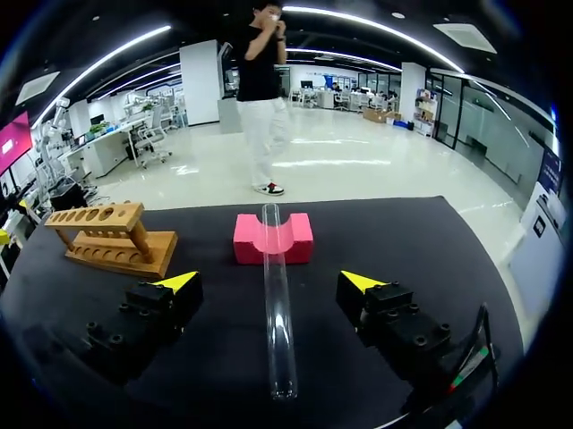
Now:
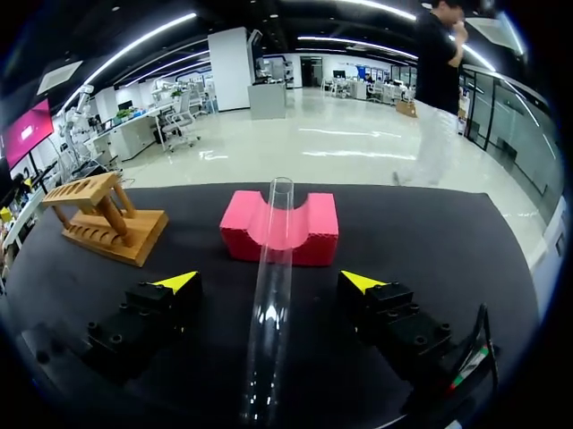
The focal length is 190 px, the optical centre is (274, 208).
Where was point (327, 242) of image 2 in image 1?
[305, 246]
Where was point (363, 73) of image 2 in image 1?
[331, 82]
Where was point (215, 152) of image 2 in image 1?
[187, 167]
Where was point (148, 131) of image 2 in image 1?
[120, 147]
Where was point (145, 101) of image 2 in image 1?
[116, 115]
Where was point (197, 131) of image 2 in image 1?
[168, 147]
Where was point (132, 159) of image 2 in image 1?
[106, 176]
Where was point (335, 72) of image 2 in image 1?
[302, 83]
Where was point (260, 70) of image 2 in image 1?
[228, 82]
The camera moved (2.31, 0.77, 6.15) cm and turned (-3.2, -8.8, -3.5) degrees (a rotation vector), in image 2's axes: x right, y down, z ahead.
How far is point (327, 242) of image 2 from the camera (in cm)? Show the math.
Same point in image 1: (305, 246)
Lens distortion: small
Corrected for the turn = (305, 246) rotated by (3.2, 8.8, 3.5) degrees = (333, 239)
Disparity in x = 333 - 327 = 6 px, too small to triangulate
Estimated depth ≈ 12.1 cm
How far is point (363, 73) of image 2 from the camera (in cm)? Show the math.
Same point in image 1: (331, 82)
Lens distortion: too large to triangulate
Estimated depth ≈ 469.1 cm
